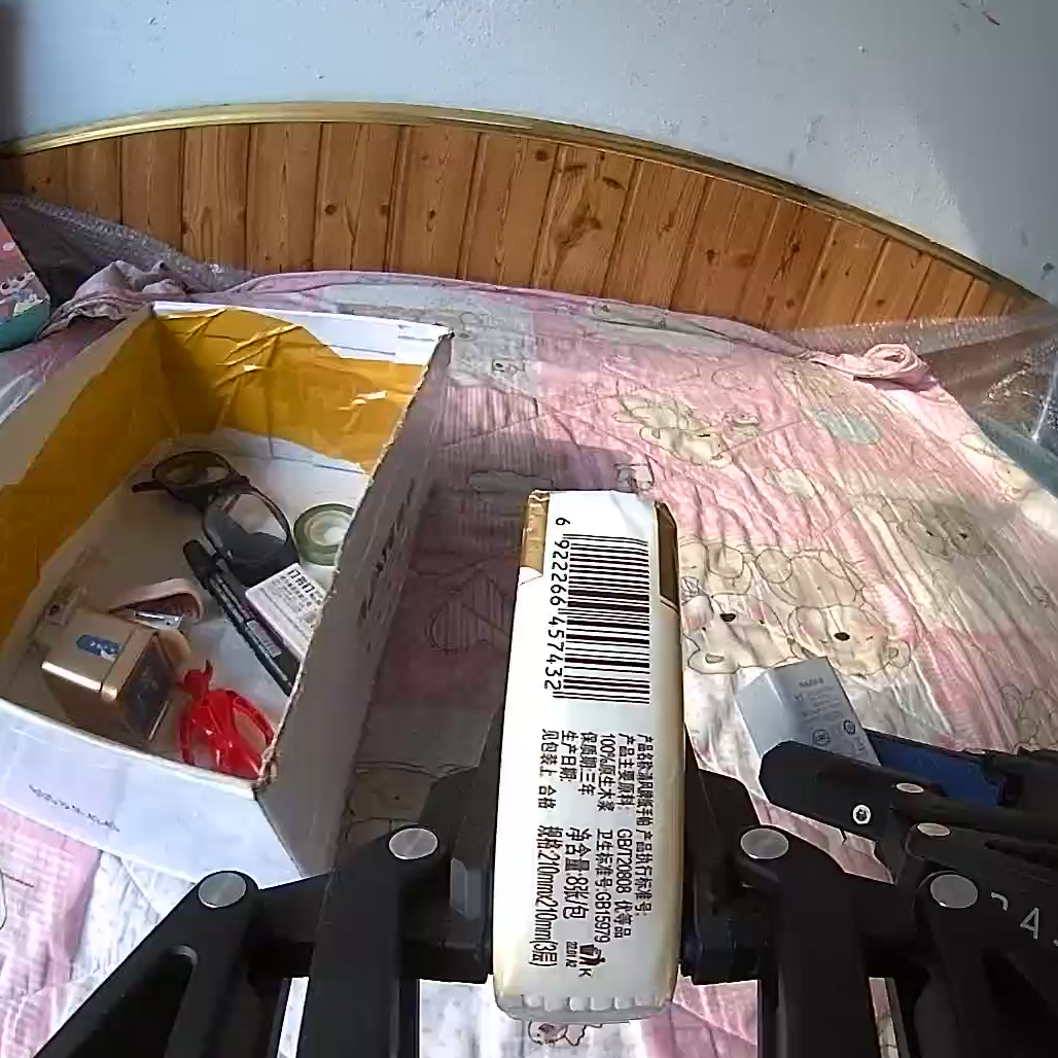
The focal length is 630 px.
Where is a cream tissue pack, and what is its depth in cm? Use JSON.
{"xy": [598, 603], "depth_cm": 8.8}
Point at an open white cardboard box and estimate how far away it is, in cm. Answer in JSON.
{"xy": [371, 519], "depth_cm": 23.9}
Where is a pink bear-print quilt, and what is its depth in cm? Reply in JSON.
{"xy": [794, 478], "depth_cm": 56.5}
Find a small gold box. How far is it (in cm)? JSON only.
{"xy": [108, 670], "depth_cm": 22.4}
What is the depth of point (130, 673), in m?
0.229
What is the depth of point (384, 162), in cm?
59.8
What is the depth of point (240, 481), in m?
0.366
